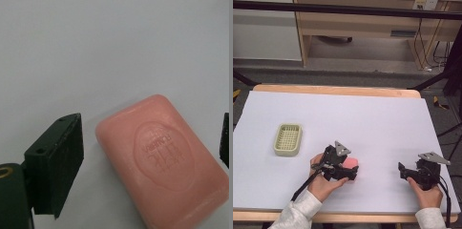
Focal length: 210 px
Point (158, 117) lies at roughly 4.9 inches from the camera.
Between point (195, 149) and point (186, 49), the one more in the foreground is point (195, 149).
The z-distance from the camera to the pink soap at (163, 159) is 4.5 inches.
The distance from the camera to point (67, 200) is 5.2 inches.
